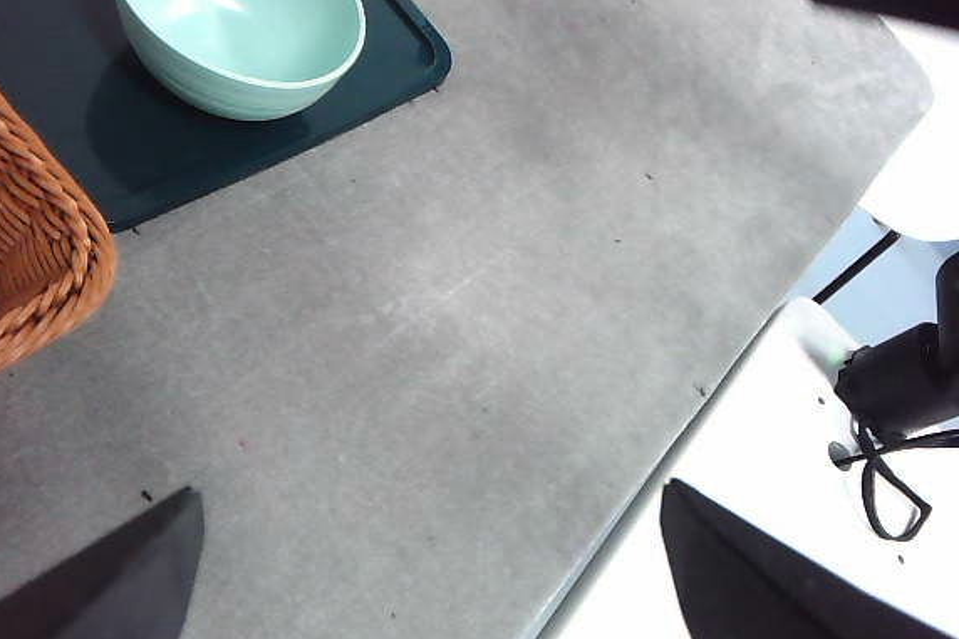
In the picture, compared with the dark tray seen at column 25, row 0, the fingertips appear lower.
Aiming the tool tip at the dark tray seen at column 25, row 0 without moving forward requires 20.2 centimeters left and 8.7 centimeters up.
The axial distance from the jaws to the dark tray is 30.2 centimeters.
